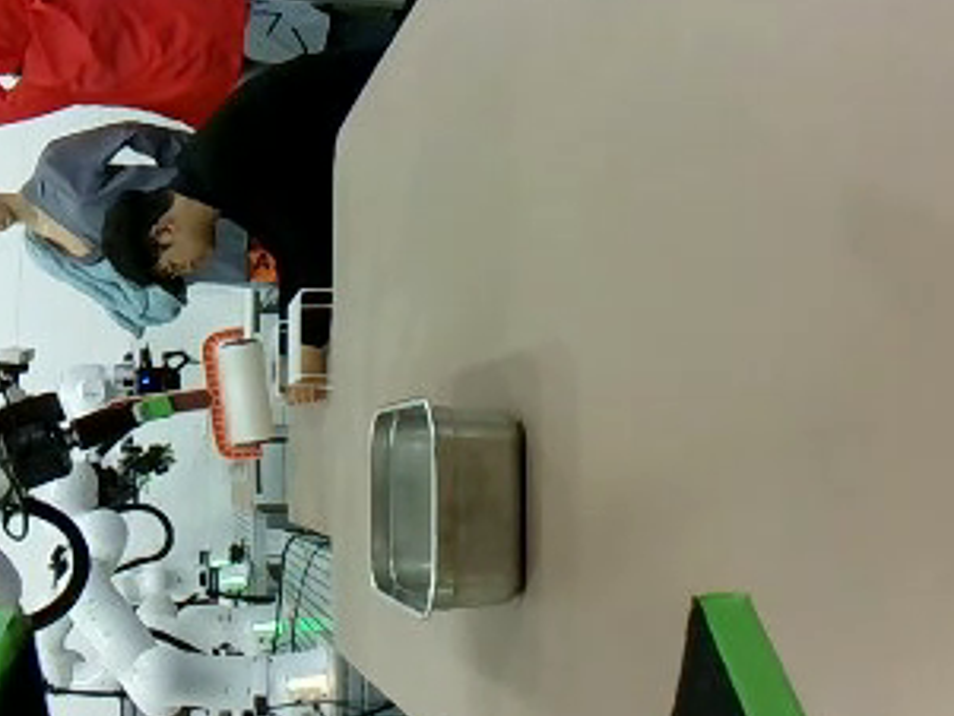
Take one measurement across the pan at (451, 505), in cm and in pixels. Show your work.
True size: about 11.2 cm
Edge pixels: (446, 407), (446, 609)
Apparent size = 609 - 407 = 202 px
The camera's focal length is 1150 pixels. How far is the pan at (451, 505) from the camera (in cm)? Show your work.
Distance from the camera = focal length * true size / apparent size = 1150 * 11.2 / 202 = 63.8 cm
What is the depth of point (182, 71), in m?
3.325
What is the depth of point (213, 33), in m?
3.325
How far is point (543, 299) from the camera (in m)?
0.624
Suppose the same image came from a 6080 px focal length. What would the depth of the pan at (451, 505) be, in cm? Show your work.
Distance from the camera = focal length * true size / apparent size = 6080 * 11.2 / 202 = 337.1 cm
